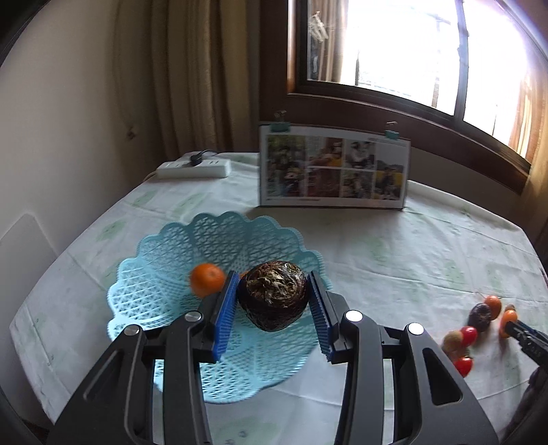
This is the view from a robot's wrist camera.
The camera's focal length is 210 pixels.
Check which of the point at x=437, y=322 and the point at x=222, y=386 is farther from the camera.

point at x=437, y=322

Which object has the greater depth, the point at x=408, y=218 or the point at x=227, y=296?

point at x=408, y=218

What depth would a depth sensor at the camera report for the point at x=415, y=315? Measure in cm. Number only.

19.6

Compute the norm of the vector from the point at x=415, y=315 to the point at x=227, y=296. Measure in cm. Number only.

23.3

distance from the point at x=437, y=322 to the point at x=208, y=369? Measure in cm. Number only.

26.7

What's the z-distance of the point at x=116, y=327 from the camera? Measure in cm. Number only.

13.4

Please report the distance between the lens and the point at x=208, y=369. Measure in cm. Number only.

14.8

